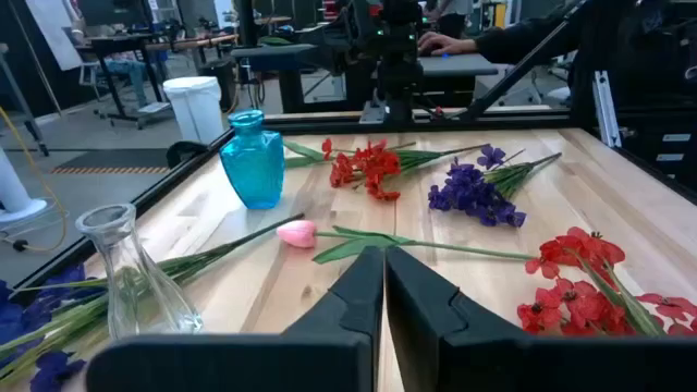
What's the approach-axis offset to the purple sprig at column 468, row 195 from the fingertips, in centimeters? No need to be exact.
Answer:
roughly 30cm
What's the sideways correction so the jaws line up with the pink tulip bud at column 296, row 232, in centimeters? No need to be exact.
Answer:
7cm to the left
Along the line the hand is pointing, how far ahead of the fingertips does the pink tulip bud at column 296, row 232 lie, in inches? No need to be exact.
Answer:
roughly 10in
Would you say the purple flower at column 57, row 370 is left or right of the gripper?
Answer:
left
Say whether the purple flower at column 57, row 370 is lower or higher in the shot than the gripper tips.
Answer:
lower
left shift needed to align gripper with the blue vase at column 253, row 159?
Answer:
yes
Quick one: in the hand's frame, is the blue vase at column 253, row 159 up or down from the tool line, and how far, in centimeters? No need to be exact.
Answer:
5cm down
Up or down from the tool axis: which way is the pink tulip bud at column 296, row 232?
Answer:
down
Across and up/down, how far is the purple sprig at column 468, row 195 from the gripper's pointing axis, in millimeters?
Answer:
128mm to the right / 83mm down
